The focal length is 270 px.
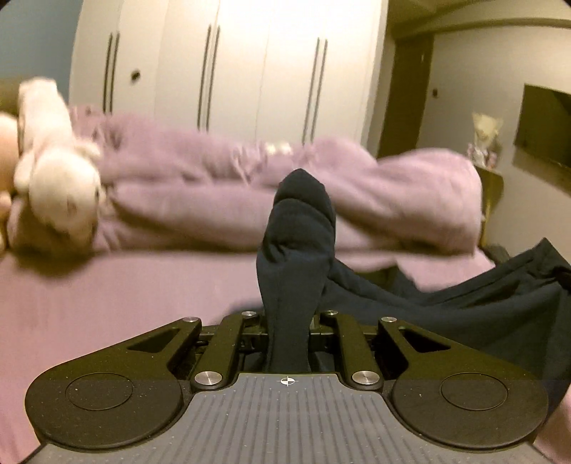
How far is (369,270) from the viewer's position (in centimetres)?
51.1

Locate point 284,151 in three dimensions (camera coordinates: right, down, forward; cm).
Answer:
(-0.5, -31.9, 96.5)

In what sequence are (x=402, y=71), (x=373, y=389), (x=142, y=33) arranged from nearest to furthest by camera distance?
(x=373, y=389)
(x=142, y=33)
(x=402, y=71)

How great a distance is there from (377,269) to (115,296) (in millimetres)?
493

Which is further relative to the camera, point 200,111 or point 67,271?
point 200,111

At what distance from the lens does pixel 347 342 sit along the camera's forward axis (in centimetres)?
8.0

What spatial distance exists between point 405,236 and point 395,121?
331.0cm

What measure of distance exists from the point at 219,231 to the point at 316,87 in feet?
5.704

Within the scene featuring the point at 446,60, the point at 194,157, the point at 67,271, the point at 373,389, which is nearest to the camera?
the point at 373,389

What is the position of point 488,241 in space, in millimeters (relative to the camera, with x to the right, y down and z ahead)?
(1726, 41, 1798)

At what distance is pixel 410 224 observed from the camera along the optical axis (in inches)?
22.79

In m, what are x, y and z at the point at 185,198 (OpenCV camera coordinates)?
(-0.198, -0.077, 0.501)

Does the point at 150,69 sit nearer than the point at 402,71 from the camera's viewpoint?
Yes

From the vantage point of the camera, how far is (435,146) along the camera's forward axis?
251.1cm

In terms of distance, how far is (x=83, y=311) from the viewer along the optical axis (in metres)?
0.335

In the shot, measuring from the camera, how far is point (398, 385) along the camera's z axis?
0.055 meters

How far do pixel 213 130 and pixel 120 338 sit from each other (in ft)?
6.009

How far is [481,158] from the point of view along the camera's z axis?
155.4 cm

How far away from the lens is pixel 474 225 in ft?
1.940

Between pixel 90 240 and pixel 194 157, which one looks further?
pixel 194 157

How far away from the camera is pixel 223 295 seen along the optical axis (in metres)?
0.433

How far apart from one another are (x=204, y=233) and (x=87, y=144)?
1.124ft

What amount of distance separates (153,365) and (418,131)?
11.322ft
